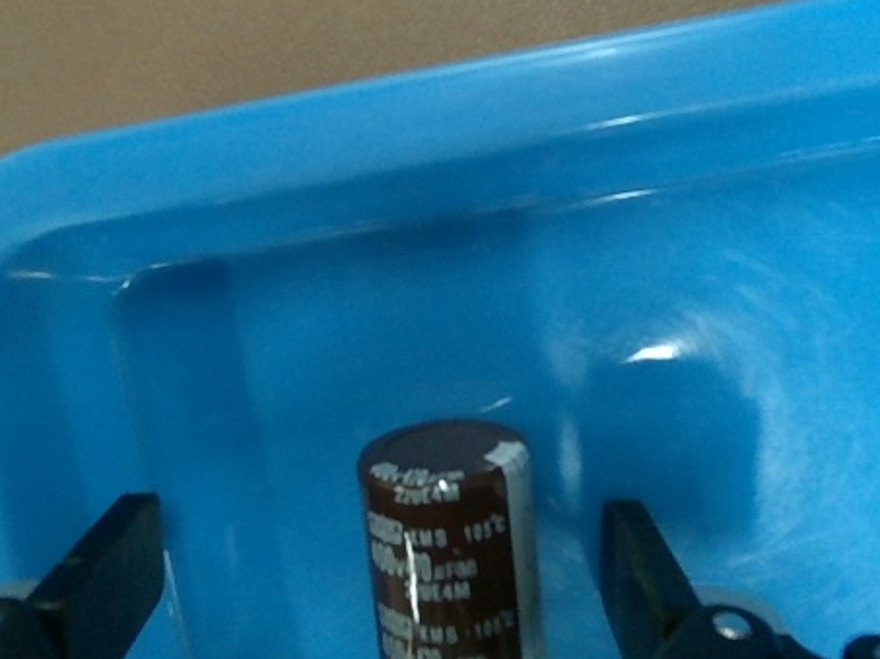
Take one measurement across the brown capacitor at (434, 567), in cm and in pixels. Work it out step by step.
Physical span ≈ 2.7 cm
Edges: (371, 572), (533, 561)
Span in the image = √((533 − 371)² + (572 − 561)²) = 162 px
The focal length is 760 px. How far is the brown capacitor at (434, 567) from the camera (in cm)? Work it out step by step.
Distance from the camera = focal length × physical span ÷ span in the image = 760 × 2.7 ÷ 162 = 12.7 cm
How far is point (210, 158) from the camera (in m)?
0.114
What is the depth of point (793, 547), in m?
0.141
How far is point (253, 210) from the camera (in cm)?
12.2
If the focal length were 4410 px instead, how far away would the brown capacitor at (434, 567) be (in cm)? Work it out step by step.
Distance from the camera = focal length × physical span ÷ span in the image = 4410 × 2.7 ÷ 162 = 73.5 cm
